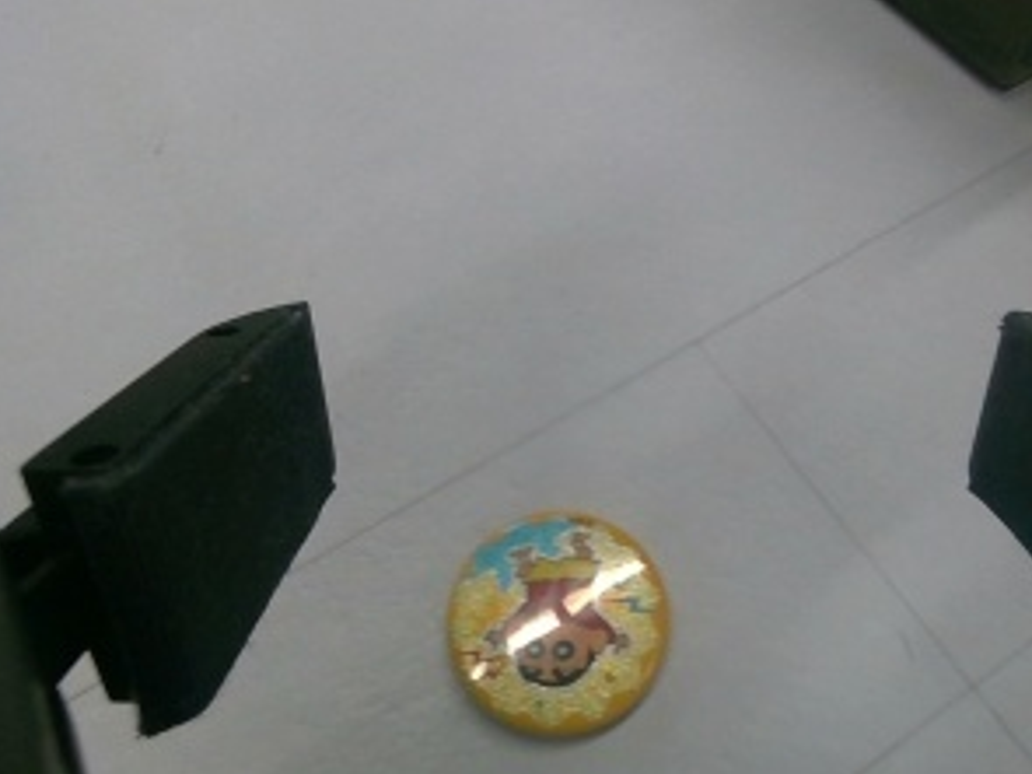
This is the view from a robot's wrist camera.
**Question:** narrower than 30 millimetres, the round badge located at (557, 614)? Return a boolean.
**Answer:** false

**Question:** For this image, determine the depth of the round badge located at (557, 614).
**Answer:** 148 millimetres

